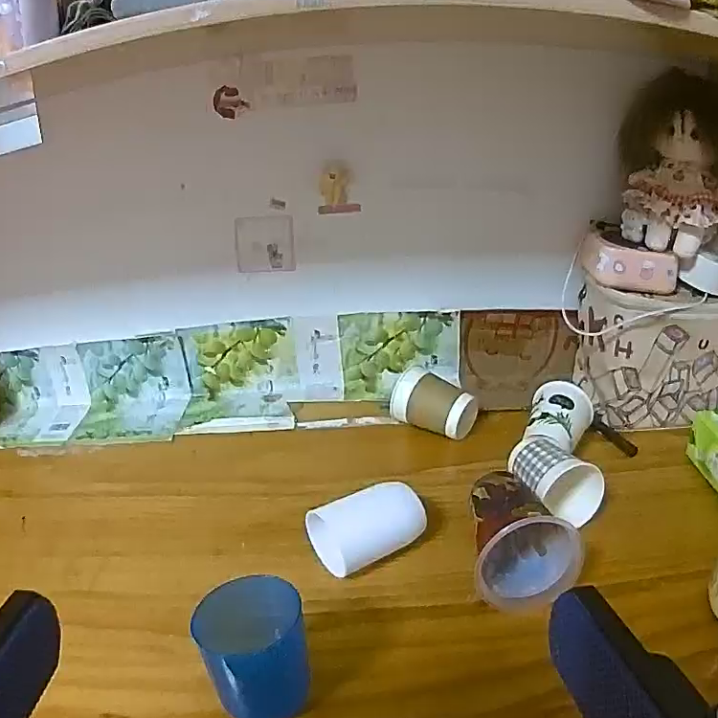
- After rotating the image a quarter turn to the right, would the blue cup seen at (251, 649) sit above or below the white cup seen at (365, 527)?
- above
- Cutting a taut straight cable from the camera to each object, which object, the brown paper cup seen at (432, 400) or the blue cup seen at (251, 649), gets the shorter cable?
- the blue cup
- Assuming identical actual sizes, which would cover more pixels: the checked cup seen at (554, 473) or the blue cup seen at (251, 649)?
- the blue cup
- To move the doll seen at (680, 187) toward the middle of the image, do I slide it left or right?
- left
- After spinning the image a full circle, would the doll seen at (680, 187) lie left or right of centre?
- right
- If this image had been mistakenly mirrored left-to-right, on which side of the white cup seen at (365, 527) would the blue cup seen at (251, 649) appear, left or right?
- right
